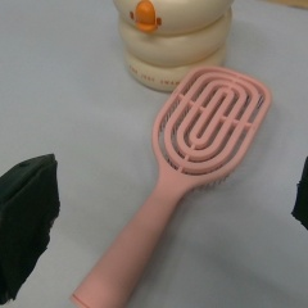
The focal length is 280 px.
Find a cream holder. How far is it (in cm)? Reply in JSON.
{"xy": [172, 39], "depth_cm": 22.7}
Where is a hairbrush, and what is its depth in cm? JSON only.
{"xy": [200, 136], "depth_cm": 21.4}
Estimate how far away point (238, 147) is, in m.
0.206
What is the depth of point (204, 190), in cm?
22.1
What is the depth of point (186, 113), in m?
0.226
